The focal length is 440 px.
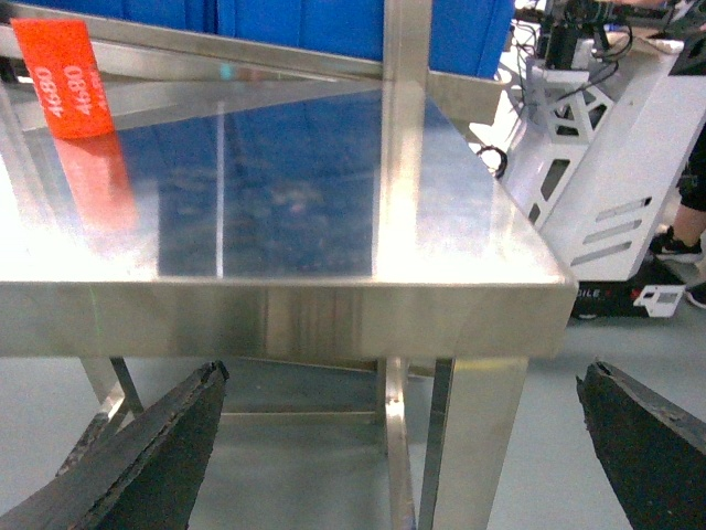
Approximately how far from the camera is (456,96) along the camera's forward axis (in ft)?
2.340

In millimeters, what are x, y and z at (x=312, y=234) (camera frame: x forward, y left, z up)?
(217, 23, 19)

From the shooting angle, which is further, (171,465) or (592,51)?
(592,51)

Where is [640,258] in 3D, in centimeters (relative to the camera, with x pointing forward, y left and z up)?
(135.9, -87.6, 4.6)

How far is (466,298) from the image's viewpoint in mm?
182

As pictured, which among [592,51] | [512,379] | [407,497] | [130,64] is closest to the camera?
[512,379]

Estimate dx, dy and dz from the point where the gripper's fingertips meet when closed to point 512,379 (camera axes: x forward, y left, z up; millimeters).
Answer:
(118, -68, -30)

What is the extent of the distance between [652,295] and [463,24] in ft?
3.755

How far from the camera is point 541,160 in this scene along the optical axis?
1.305 m

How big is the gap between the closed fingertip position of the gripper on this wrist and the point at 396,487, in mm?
747

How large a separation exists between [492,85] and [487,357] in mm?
630

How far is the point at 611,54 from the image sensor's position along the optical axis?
103.6cm

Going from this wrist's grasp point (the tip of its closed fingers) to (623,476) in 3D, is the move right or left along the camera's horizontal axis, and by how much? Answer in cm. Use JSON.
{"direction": "right", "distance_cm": 4.3}

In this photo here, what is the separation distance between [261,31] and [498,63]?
14.86 inches

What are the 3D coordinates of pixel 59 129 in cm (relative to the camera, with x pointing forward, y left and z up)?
(35.8, 24.4, 11.7)

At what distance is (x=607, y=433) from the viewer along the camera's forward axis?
89 millimetres

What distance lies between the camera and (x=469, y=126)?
74.2cm

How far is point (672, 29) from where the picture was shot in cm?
101.7

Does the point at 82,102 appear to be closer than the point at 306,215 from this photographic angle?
No

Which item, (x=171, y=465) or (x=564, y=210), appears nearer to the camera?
(x=171, y=465)

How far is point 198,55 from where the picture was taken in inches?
26.09

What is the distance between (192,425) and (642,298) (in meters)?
1.620

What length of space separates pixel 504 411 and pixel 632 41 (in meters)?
1.252

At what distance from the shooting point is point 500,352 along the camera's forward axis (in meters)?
0.193

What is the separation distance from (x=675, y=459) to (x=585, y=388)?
0.101 ft

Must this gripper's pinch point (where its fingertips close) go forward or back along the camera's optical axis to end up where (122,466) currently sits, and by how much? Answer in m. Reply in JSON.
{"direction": "back", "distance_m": 0.032}

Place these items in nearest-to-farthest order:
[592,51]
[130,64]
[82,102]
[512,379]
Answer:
1. [512,379]
2. [82,102]
3. [130,64]
4. [592,51]
